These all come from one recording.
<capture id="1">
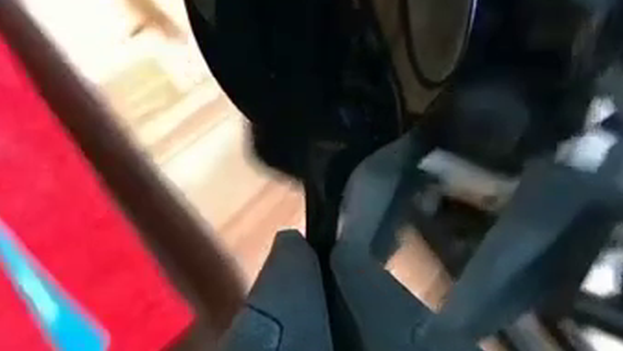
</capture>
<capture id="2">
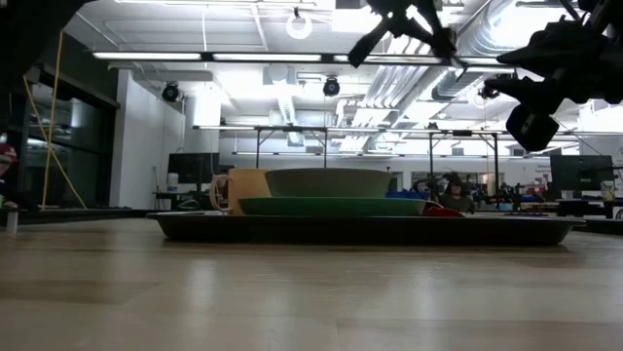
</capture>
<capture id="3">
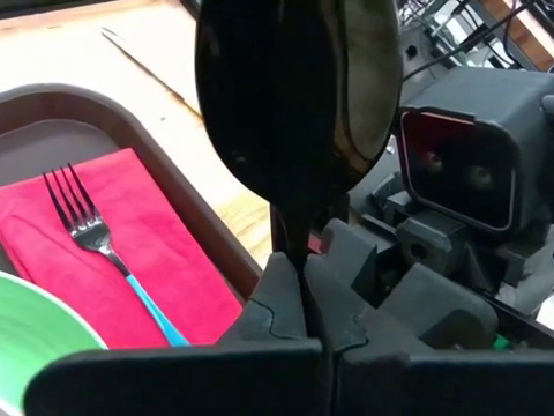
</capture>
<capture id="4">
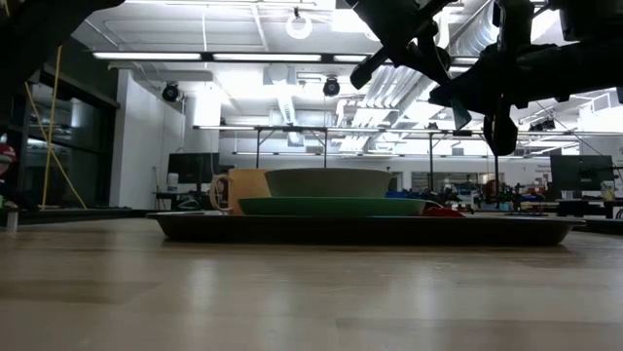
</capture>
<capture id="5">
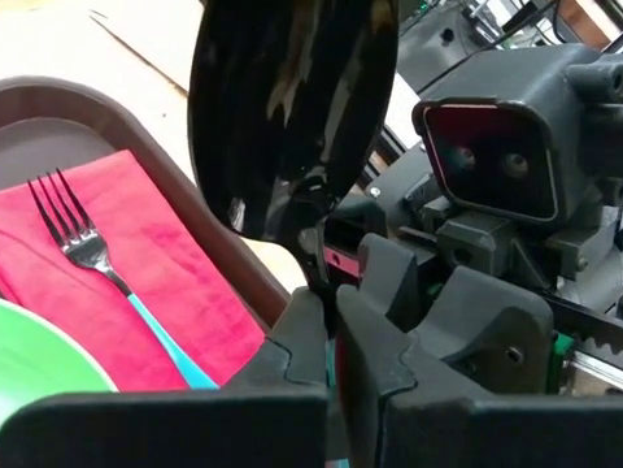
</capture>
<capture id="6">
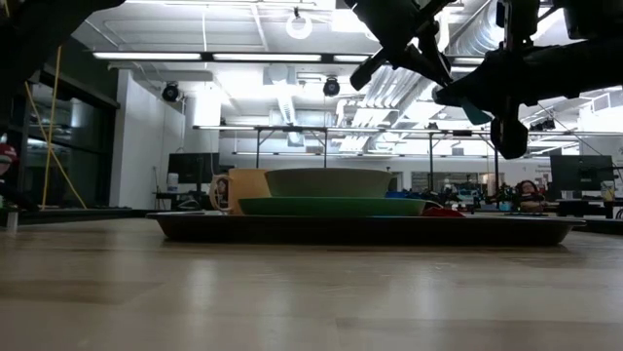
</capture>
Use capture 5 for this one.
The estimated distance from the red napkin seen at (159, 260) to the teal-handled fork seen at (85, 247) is 0.05 m.
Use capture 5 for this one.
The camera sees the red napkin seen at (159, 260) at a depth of 0.29 m.
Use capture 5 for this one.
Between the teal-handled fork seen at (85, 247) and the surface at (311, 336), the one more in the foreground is the surface at (311, 336).
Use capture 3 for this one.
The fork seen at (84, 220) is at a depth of 0.28 m.
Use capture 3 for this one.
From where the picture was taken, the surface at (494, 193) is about 0.14 m away.
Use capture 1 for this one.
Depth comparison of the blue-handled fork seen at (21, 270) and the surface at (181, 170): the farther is the surface at (181, 170).
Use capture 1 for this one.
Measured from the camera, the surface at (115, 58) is 0.37 m away.
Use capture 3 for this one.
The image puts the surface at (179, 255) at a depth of 0.31 m.
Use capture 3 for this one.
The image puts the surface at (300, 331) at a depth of 0.06 m.
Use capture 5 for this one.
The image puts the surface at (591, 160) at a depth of 0.14 m.
